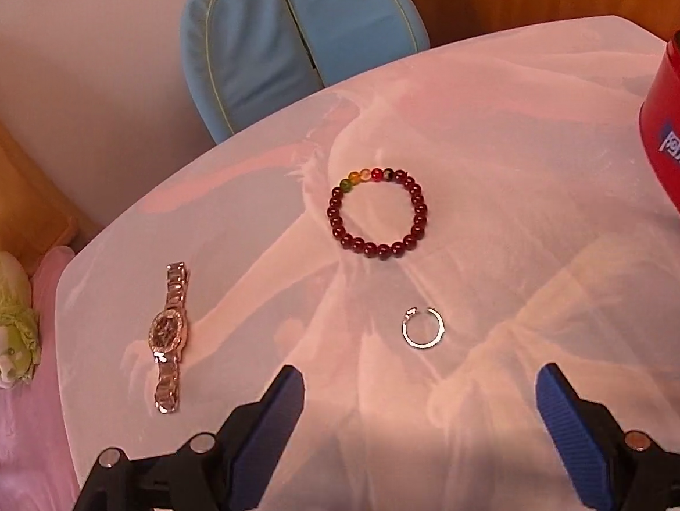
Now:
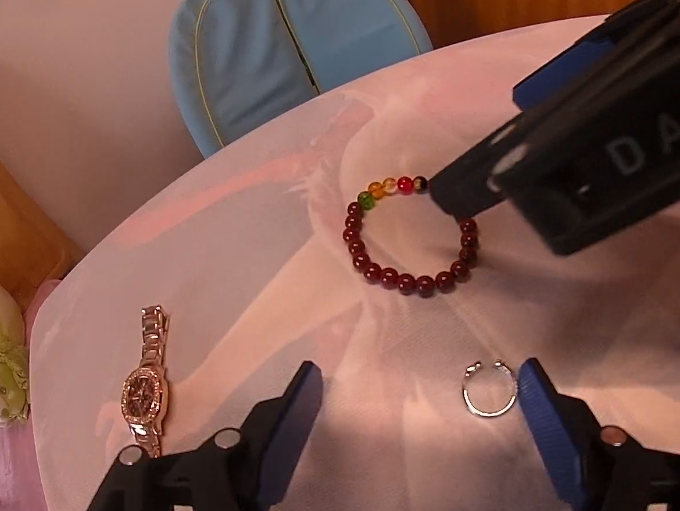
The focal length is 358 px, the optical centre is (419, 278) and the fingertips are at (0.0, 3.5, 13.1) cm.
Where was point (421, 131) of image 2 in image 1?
[395, 129]
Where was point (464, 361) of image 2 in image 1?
[406, 306]
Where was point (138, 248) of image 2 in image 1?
[159, 218]
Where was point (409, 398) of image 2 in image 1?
[365, 332]
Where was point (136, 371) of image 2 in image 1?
[162, 313]
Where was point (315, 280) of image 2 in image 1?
[305, 244]
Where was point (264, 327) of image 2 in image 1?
[264, 279]
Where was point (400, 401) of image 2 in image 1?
[359, 334]
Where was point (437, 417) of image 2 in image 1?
[384, 346]
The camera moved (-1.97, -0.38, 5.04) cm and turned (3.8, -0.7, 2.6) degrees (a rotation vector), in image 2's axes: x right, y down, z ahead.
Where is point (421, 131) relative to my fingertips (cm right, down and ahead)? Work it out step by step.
In image 1: (395, 129)
Lens distortion: too large to triangulate
Estimated depth ≈ 19.7 cm
Right of the camera ≈ 0.1 cm
Down from the camera ≈ -8.6 cm
Offset = (right, down, depth) − fingertips = (0.1, -8.6, 19.7) − (0.0, 3.5, 13.1) = (0.1, -12.1, 6.6) cm
Between the fingers? no
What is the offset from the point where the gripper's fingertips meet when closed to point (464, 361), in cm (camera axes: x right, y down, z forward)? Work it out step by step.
In image 1: (406, 306)
Lens distortion: small
With the camera's turn undone = (406, 306) rotated by (-3.8, 0.7, -2.6) degrees = (412, 330)
Parallax in x = 412 − 464 = -52 px
Pixels from centre = 412 − 419 = -7 px
Depth = (focal length × move right − pixels from centre × move ahead) / parallax = (358 × (-1.97) − (-7) × 5.04) / (-52) = (-705.26 − (-35.28)) / (-52) = -669.98 / (-52) = 12.9 cm
Right of the camera = (x − centre x) × depth / focal length = (464 − 419) × 12.9 / 358 = 1.6 cm
Down from the camera = (y − centre y) × depth / focal length = (361 − 278) × 12.9 / 358 = 3.0 cm
Offset = (right, down, depth) − fingertips = (1.6, 3.0, 12.9) − (0.0, 3.5, 13.1) = (1.6, -0.5, -0.2) cm
Between the fingers? yes
